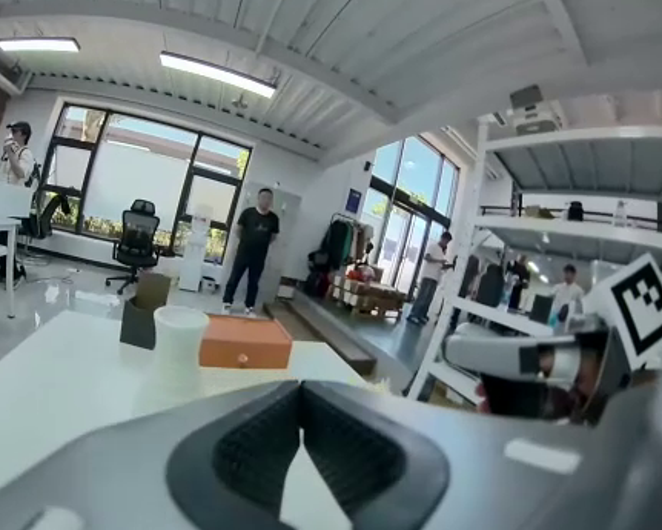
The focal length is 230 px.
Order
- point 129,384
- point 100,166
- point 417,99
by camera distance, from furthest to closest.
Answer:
point 100,166 > point 417,99 > point 129,384

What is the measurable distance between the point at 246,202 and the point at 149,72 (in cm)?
230.1

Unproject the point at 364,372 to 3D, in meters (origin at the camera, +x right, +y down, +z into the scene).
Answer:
(0.336, 1.008, 2.085)

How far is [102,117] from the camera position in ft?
7.465

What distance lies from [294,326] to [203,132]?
3.437 m

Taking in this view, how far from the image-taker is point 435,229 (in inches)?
230.51

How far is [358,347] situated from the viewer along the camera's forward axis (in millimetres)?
2295

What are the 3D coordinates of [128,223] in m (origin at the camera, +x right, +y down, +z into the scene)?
(-2.585, -0.551, 2.284)

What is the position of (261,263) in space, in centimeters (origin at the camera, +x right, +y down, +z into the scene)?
(-83.3, -1.9, 271.5)

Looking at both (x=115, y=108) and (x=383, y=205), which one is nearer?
(x=115, y=108)

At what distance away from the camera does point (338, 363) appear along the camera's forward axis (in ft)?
2.181

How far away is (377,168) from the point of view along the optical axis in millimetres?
4870

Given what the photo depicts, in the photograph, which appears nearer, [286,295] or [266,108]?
[266,108]

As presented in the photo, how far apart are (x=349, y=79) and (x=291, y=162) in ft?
6.623

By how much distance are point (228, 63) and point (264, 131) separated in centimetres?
149.2

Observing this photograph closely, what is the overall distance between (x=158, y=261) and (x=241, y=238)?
1.556 metres

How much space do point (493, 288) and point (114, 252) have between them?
3.574 m

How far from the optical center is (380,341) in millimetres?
2400

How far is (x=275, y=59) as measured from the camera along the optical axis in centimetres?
162.8

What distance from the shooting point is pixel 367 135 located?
2823 millimetres

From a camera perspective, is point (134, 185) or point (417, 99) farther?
point (134, 185)

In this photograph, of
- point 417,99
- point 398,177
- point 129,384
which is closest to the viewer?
point 129,384

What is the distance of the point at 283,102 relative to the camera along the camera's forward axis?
8.689 feet
